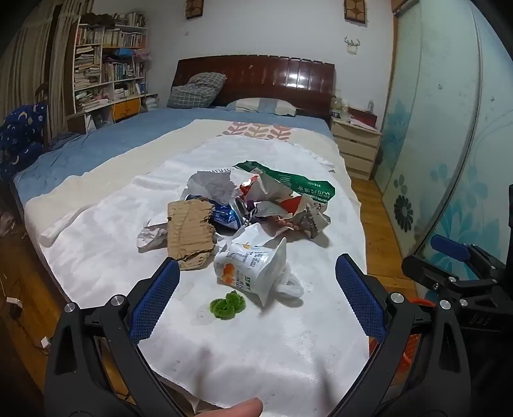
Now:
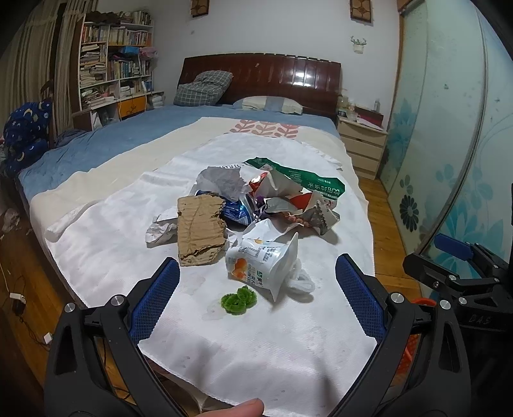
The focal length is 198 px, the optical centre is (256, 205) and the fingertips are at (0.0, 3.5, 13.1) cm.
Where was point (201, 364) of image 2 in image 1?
[191, 368]
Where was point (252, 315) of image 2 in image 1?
[241, 320]
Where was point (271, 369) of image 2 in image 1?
[261, 373]
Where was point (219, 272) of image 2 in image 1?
[208, 277]
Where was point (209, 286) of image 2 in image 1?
[198, 291]
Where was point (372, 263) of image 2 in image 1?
[364, 265]
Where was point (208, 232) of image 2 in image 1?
[197, 237]
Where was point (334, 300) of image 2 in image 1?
[325, 304]
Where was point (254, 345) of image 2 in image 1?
[243, 350]
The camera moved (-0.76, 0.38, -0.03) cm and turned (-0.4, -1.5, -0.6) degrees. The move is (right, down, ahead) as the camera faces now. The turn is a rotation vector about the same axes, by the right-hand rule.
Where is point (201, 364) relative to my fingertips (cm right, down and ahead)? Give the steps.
Match in image 1: (191, 368)
Lens distortion: too large to triangulate
Estimated depth ≈ 12.6 cm
Right of the camera ≈ -4.8 cm
Down from the camera ≈ 13.9 cm
From the fingertips = (right, down, depth) − fingertips = (-4.8, 13.9, 12.6) − (0.0, 3.5, 13.1) = (-4.8, 10.4, -0.5) cm
Between the fingers? no
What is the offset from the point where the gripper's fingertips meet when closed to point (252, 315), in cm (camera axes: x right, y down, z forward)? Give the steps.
Match in image 1: (241, 320)
Lens distortion: too large to triangulate
Estimated depth ≈ 17.2 cm
Right of the camera ≈ -0.3 cm
Down from the camera ≈ 10.8 cm
From the fingertips = (right, down, depth) − fingertips = (-0.3, 10.8, 17.2) − (0.0, 3.5, 13.1) = (-0.3, 7.3, 4.1) cm
Between the fingers? no
